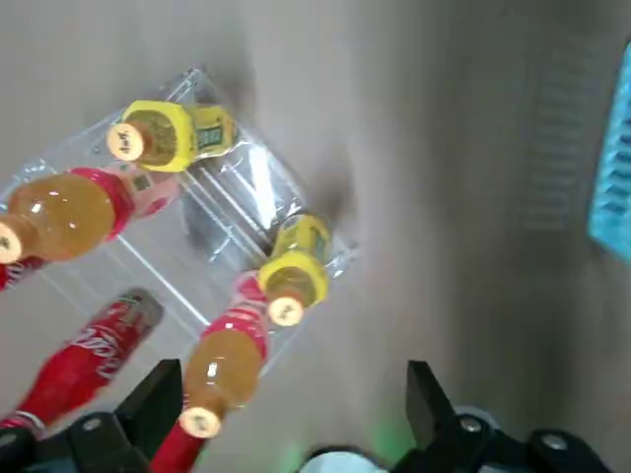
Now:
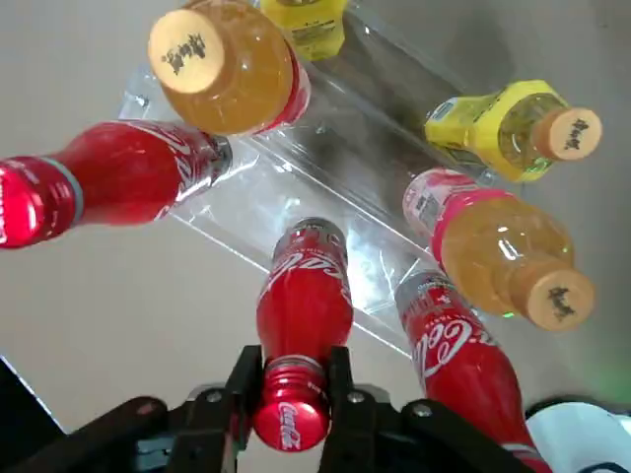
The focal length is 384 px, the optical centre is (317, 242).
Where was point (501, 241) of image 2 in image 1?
[213, 363]
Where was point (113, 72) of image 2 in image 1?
[45, 106]
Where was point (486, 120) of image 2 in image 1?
[267, 269]
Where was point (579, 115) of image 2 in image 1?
[288, 302]
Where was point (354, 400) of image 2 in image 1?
on the gripper
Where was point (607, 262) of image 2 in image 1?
[399, 360]
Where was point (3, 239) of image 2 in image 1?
out of view
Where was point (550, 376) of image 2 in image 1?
[342, 429]
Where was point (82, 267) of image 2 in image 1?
out of view
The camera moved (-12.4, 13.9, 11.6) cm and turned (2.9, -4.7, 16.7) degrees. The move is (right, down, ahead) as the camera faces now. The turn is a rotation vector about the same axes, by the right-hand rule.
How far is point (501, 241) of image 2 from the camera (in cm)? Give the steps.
Same point in image 1: (213, 363)
Lens distortion: small
Corrected for the turn = (213, 363) rotated by (-2.9, 4.7, -16.7) degrees = (286, 403)
Disparity in x = 286 - 501 = -215 px
Pixels from centre = 286 - 317 = -31 px
Depth = (focal length × move right - pixels from centre × move ahead) / disparity = (384 × (-12.4) - (-31) × 11.6) / (-215) = (-4761.6 - (-359.6)) / (-215) = -4402 / (-215) = 20.5 cm
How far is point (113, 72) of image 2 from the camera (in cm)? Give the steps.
Same point in image 1: (45, 106)
Lens distortion: small
Corrected for the turn = (45, 106) rotated by (-2.9, 4.7, -16.7) degrees = (70, 207)
Disparity in y = 207 - 72 = 135 px
Pixels from centre = 207 - 242 = -35 px
Depth = (focal length × move down - pixels from centre × move ahead) / disparity = (384 × 13.9 - (-35) × 11.6) / 135 = (5337.6 - (-406)) / 135 = 5743.6 / 135 = 42.5 cm
